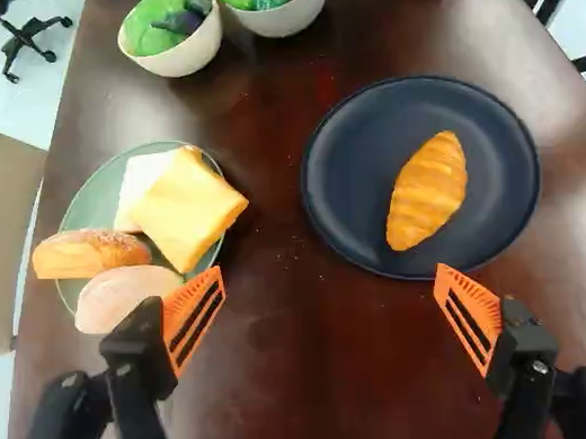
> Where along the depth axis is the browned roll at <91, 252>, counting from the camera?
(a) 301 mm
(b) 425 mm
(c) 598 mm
a
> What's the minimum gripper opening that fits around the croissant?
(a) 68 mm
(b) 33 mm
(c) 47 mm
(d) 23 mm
a
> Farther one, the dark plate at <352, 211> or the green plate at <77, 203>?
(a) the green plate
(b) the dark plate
a
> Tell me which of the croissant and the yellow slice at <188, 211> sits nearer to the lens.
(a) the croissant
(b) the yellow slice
a
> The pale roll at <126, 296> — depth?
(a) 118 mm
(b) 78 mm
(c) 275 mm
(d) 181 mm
c
